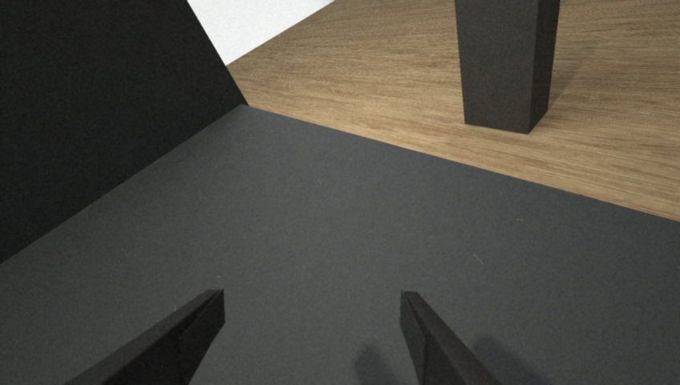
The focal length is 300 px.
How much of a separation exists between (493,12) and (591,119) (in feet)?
1.953

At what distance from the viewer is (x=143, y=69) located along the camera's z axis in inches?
18.25

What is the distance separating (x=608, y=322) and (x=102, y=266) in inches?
17.31

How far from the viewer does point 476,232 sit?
0.209 meters

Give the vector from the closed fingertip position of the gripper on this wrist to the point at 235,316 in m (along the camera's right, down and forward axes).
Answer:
(-0.068, 0.048, 0.108)

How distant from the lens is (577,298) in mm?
160

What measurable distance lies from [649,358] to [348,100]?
2.070 meters

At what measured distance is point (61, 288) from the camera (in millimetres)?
333

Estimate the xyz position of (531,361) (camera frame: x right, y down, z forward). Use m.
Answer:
(0.094, 0.083, 0.148)

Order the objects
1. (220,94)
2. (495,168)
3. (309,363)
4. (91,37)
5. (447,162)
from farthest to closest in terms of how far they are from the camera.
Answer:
1. (495,168)
2. (220,94)
3. (91,37)
4. (447,162)
5. (309,363)

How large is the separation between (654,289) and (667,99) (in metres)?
1.526

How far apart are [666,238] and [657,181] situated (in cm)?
110.3

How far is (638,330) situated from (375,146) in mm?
239

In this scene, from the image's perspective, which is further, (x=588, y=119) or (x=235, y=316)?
(x=588, y=119)

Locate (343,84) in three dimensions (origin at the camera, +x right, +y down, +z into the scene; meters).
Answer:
(0.028, -0.826, 2.311)

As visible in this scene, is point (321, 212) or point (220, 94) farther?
point (220, 94)

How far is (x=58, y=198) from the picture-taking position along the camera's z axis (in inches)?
17.61

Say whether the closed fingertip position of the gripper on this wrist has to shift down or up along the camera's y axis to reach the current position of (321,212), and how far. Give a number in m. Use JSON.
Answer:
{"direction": "up", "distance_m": 0.027}

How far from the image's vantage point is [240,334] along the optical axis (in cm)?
21.4

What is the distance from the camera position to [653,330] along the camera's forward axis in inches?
5.55

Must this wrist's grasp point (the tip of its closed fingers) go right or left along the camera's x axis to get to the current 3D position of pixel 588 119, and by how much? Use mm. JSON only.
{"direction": "right", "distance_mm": 1005}

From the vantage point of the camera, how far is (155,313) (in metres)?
0.257

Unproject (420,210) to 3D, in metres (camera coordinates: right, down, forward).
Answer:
(0.064, 0.014, 0.240)

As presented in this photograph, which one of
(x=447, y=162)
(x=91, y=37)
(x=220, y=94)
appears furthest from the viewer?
(x=220, y=94)

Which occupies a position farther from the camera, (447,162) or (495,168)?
(495,168)

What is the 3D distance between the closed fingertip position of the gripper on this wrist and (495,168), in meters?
1.246

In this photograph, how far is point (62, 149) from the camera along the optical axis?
17.02 inches
